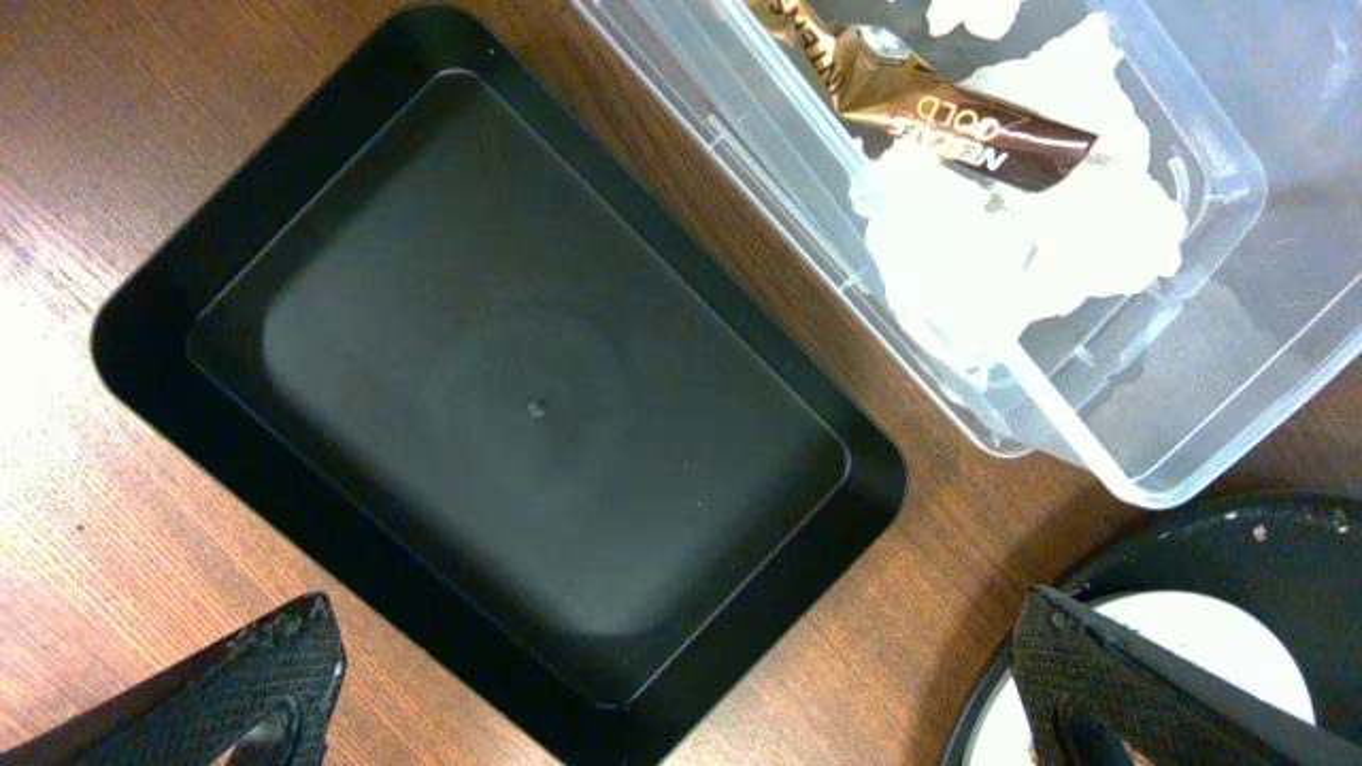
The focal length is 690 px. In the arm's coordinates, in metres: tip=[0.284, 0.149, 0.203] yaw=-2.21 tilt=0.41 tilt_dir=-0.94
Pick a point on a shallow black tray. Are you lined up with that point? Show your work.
Shallow black tray: pixel (433, 339)
Going straight down, the gripper lands at: (620, 429)
Offset right in the image ≈ -0.079 m
Offset up in the image ≈ 0.038 m
Image right, in the arm's axes = (cos(yaw), sin(yaw)) = (cos(-2.21), sin(-2.21)) = (-0.597, -0.803)
Image up, in the arm's axes = (-sin(yaw), cos(yaw)) = (0.803, -0.597)
Move = offset right × image right + offset up × image up = -0.079 × (-0.597, -0.803) + 0.038 × (0.803, -0.597) = (0.078, 0.041) m
Target = tip + move = (0.284, 0.149) + (0.078, 0.041) = (0.362, 0.190) m
Distance to move = √(0.078² + 0.041²) = 0.088 m
Lined up (within 0.02 m)? 0.088 ≥ 0.02, so no
